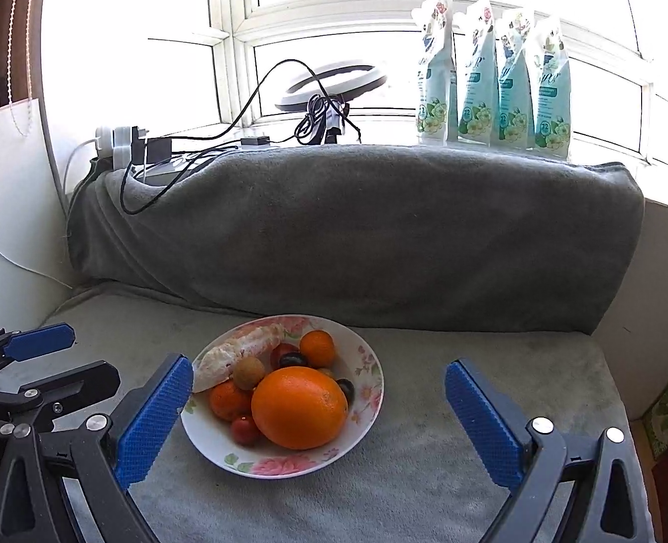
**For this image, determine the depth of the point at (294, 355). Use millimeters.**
Around 262mm.

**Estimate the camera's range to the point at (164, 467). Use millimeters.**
The depth is 196mm.

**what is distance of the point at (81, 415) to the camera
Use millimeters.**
It's roughly 225mm from the lens.

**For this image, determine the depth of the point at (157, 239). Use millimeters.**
Looks like 344mm.

